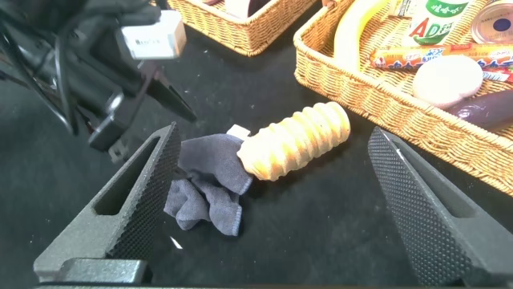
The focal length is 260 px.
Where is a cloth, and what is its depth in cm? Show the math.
Pixel: (214, 181)
Edge pixels: (201, 219), (224, 134)
Size in the image = √((224 − 201)² + (219 − 134)²) = 88 px
Real size ≈ 10.1 cm
Depth = focal length × real size ÷ size in the image = 260 × 10.1 ÷ 88 = 29.8 cm
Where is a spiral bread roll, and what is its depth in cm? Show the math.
Pixel: (276, 152)
Edge pixels: (244, 165), (347, 117)
Size in the image = √((347 − 244)² + (165 − 117)²) = 114 px
Real size ≈ 13.7 cm
Depth = focal length × real size ÷ size in the image = 260 × 13.7 ÷ 114 = 31.2 cm
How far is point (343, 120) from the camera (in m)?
0.31
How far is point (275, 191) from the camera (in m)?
0.32
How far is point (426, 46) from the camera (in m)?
0.33
